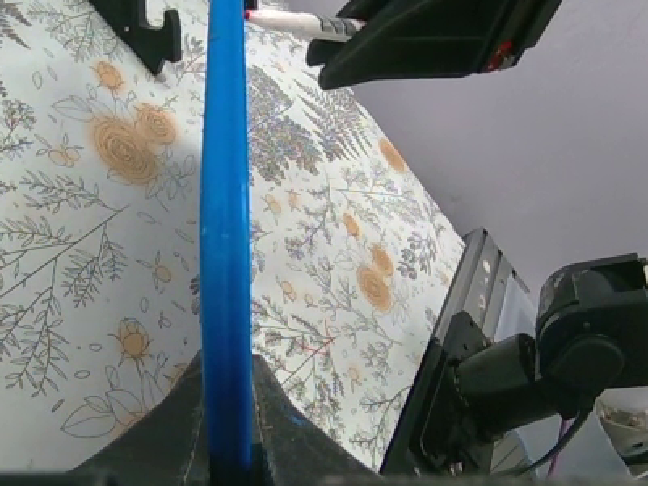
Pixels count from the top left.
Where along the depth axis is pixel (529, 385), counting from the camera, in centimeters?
Somewhere near 45.1 centimeters.
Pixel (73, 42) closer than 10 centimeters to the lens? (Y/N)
N
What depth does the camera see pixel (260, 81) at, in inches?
I'd say 20.5 inches.
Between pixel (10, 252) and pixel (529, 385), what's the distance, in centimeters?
About 35.0 centimeters.
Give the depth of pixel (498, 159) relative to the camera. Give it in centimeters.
Pixel (498, 159) sits about 71.2 centimeters away.
